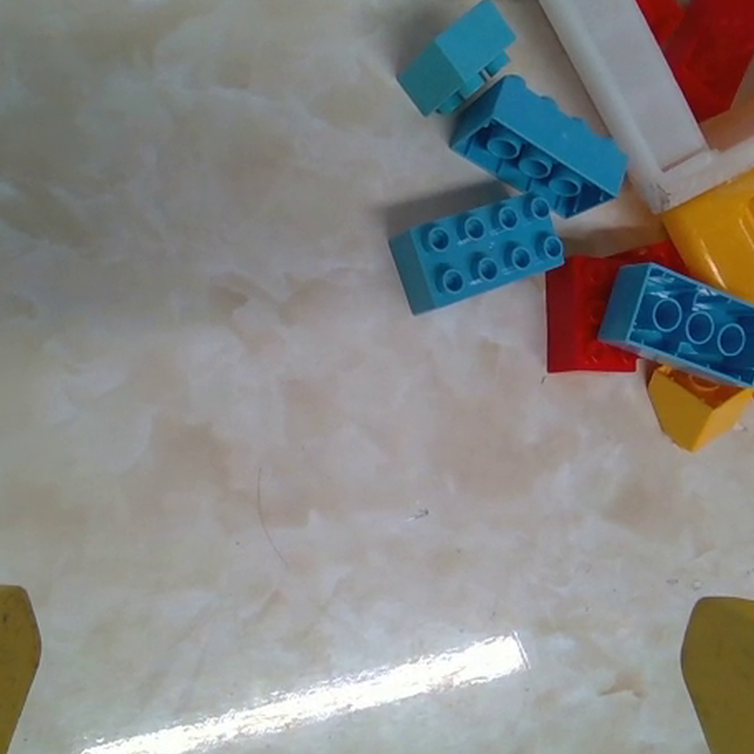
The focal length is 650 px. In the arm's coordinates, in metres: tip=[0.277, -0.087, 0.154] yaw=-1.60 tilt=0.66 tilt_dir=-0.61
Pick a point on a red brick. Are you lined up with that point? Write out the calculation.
Red brick: at (582, 308)
Where the gripper would land if it went straight down: (197, 518)
Gap right in the image ~ 0.149 m
Gap up in the image ~ 0.082 m
Image right, in the arm's axes = (cos(yaw), sin(yaw)) = (cos(-1.60), sin(-1.60)) = (-0.029, -1.000)
Image up, in the arm's axes = (-sin(yaw), cos(yaw)) = (1.000, -0.029)
Move = gap right * image right + gap up * image up = 0.149 * (-0.029, -1.000) + 0.082 * (1.000, -0.029) = (0.078, -0.151) m
Target = tip + move = (0.277, -0.087) + (0.078, -0.151) = (0.355, -0.238) m
Length of the move = sqrt(0.078**2 + (-0.151)**2) = 0.170 m
Lined up (within 0.02 m)? 0.170 >= 0.02, so no
